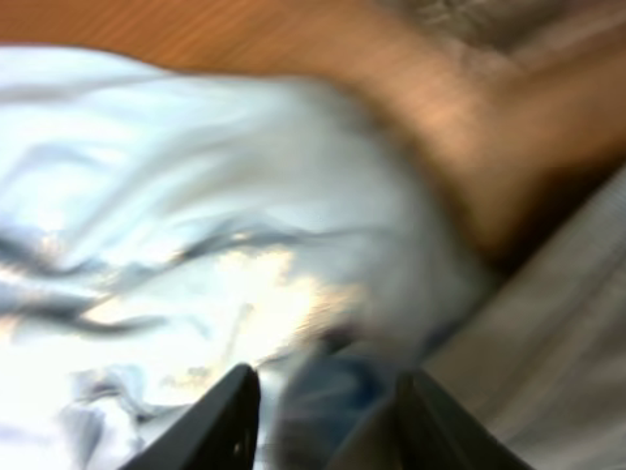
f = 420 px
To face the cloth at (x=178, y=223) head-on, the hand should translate 0.063 m left and 0.000 m up.
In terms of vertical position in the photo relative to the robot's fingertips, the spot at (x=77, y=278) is further up.
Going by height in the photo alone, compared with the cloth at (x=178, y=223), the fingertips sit lower.
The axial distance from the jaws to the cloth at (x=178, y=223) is 0.092 m.
